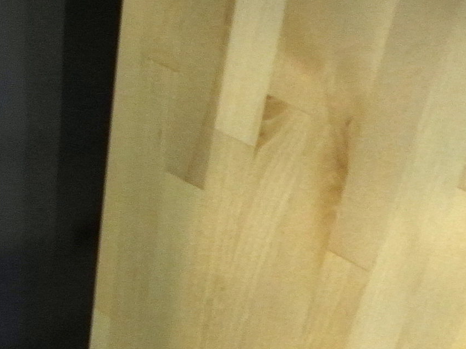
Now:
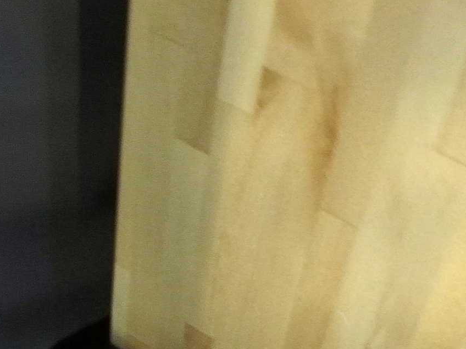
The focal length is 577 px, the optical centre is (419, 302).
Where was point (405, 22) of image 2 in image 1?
[428, 47]
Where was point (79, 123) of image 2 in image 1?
[59, 158]
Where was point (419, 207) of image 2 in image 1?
[439, 249]
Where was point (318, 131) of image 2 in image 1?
[327, 165]
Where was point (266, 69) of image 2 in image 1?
[269, 98]
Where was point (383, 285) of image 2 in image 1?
[397, 335]
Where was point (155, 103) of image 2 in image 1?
[144, 135]
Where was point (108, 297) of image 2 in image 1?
[83, 344]
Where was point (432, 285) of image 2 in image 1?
[453, 335]
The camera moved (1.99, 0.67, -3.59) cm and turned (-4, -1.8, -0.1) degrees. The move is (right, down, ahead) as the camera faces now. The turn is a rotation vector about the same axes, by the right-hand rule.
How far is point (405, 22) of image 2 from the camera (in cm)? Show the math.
Match in image 1: (428, 47)
Lens distortion: small
With the camera's turn undone = (428, 47) rotated by (4, 1.8, 0.1) degrees = (447, -3)
Shift in x = 447 - 405 = 42 px
Pixels from centre = 447 - 419 = 28 px
Depth = (focal length * move right - pixels from centre * move ahead) / shift = (577 * 1.99 - 28 * (-3.59)) / 42 = (1148.23 - (-100.52)) / 42 = 1248.75 / 42 = 29.7 cm
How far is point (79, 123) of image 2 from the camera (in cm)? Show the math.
Match in image 1: (59, 158)
Lens distortion: small
With the camera's turn undone = (59, 158) rotated by (4, 1.8, 0.1) degrees = (77, 117)
Shift in y = 117 - 123 = -6 px, too small to triangulate
Depth: about 53.5 cm
